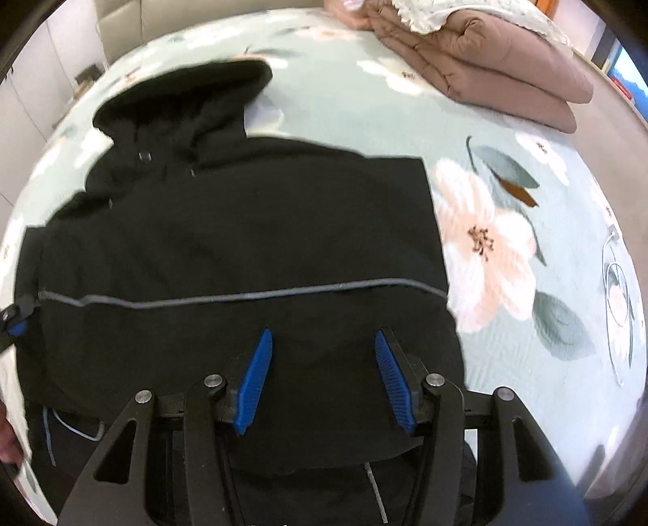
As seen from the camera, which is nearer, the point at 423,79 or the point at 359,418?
the point at 359,418

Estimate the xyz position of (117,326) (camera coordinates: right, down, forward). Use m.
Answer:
(-0.137, 0.038, 0.120)

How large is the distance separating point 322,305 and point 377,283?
0.034m

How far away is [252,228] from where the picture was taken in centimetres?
15.1

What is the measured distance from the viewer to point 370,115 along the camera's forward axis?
28.4 cm

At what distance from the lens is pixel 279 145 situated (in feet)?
0.660

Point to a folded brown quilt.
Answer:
[484, 73]

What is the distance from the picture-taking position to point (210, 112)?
227mm

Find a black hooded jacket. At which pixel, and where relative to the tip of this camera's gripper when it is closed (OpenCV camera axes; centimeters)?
(243, 227), offset (-5.2, -6.3, 2.1)

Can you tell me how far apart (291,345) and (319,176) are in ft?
0.389

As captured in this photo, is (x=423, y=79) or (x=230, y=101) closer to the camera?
(x=230, y=101)

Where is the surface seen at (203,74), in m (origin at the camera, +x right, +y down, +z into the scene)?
(-0.156, -0.254, 0.221)

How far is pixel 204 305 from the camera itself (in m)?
0.131

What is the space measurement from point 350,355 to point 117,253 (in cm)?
17.5

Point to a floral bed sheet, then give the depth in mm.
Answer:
(506, 182), 260 mm

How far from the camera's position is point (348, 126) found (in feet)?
0.888

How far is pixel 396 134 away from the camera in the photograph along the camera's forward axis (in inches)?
10.71

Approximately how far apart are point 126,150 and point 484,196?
426mm

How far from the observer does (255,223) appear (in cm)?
15.2
